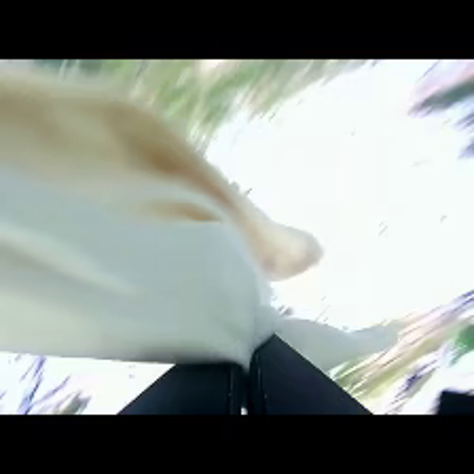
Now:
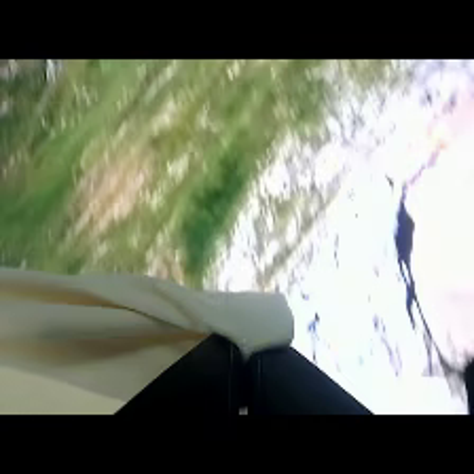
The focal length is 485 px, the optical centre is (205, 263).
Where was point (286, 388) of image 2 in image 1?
on the gripper
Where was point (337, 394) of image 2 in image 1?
on the gripper
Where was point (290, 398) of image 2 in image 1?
on the gripper
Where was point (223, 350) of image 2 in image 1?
on the gripper
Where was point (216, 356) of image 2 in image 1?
on the gripper
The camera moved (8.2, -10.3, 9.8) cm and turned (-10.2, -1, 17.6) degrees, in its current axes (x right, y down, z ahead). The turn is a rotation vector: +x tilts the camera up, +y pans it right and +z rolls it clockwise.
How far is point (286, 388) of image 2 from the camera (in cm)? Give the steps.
Same point in image 1: it moves with the camera, so can't triangulate
Depth ≈ 11.2 cm
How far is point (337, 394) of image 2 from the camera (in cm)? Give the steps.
Same point in image 1: it moves with the camera, so can't triangulate
Depth ≈ 11.1 cm
